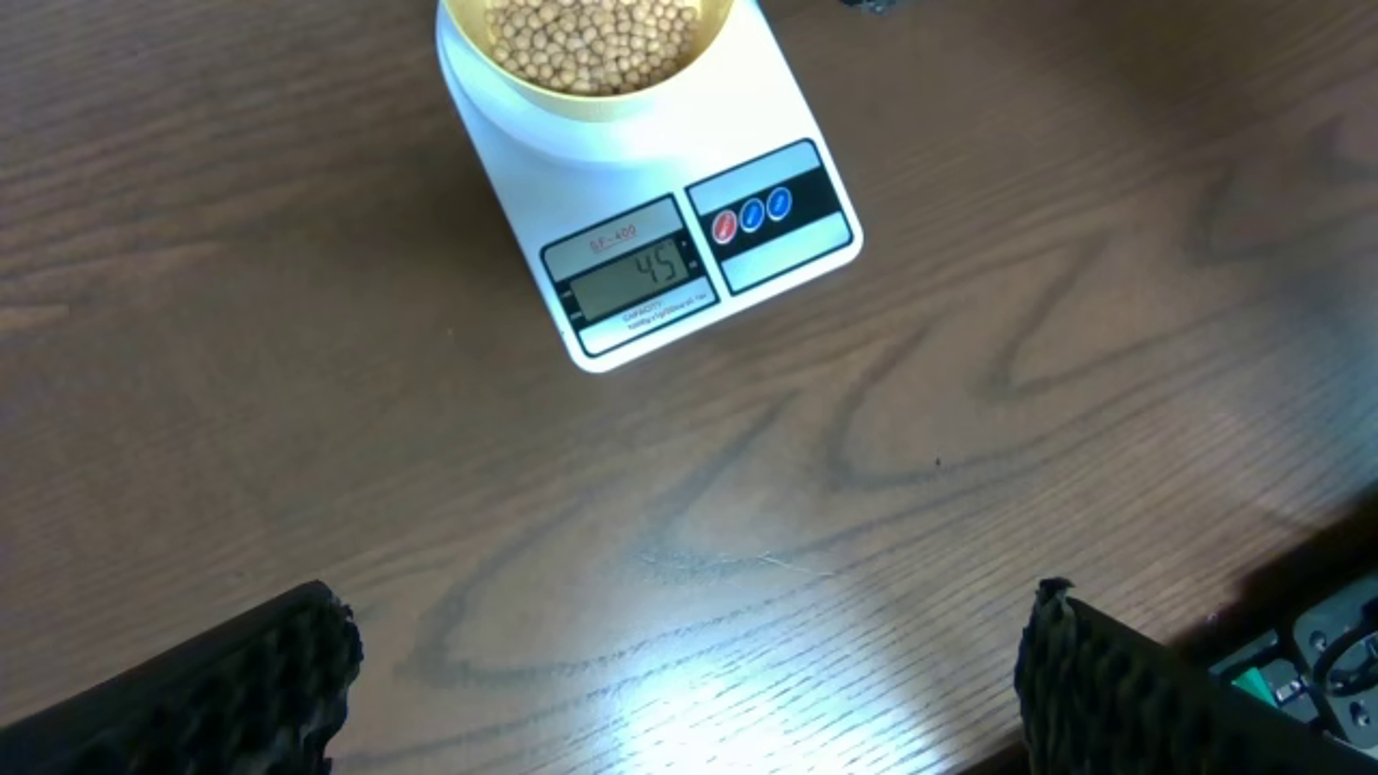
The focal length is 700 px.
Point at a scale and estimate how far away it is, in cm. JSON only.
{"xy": [677, 205], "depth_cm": 32.4}
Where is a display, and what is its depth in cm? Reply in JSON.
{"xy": [649, 270], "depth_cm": 32.3}
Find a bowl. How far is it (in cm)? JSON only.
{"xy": [586, 108], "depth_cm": 27.1}
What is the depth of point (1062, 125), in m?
0.373
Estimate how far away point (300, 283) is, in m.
0.323
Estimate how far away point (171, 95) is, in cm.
32.6
